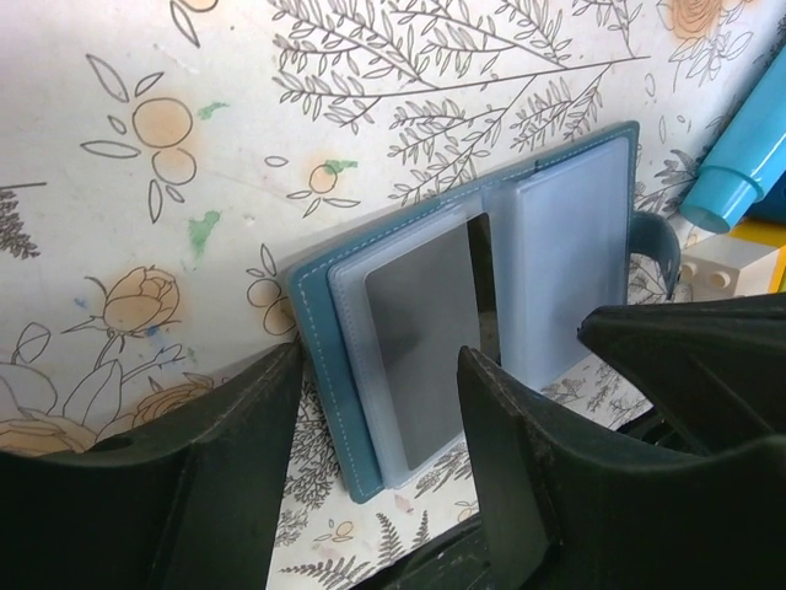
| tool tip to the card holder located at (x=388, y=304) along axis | 1.4 cm |
